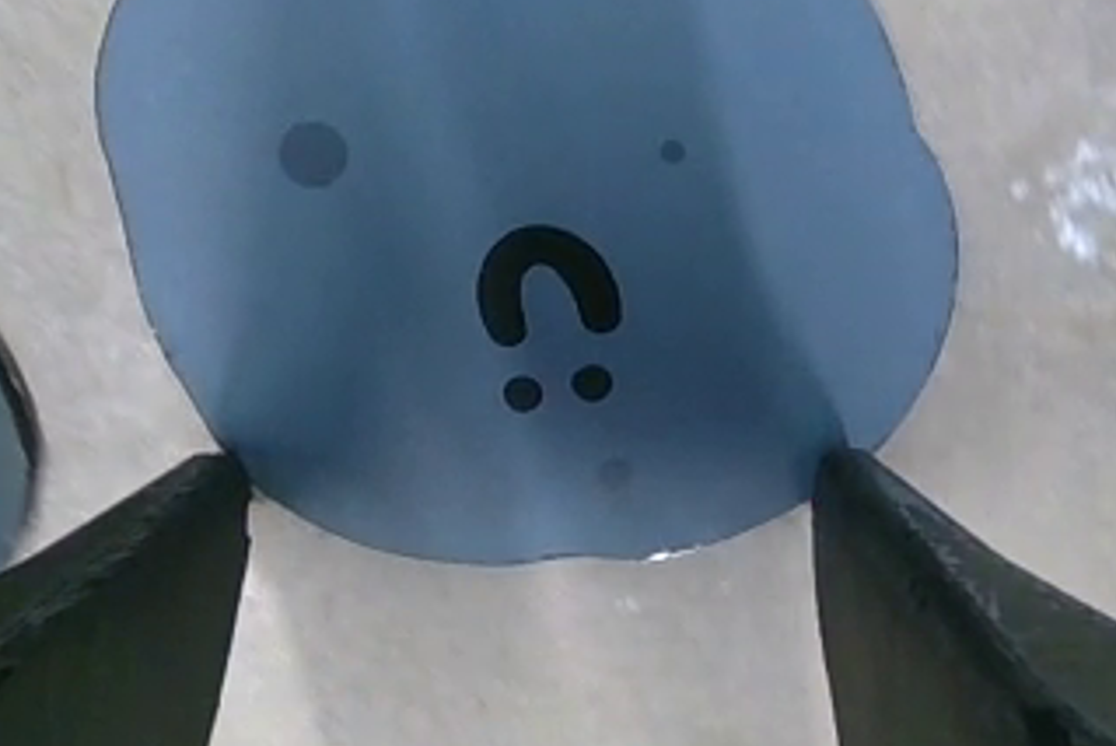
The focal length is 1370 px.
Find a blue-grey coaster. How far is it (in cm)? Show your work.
Pixel: (540, 229)
Edge pixels: (137, 275), (901, 84)
Apparent size = sqrt((901 - 137)**2 + (275 - 84)**2) = 788 px
Physical size ~ 8.1 cm
Distance = focal length * physical size / apparent size = 1370 * 8.1 / 788 = 14.1 cm
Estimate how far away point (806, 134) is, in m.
0.137
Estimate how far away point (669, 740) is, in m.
0.166
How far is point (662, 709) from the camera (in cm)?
16.5
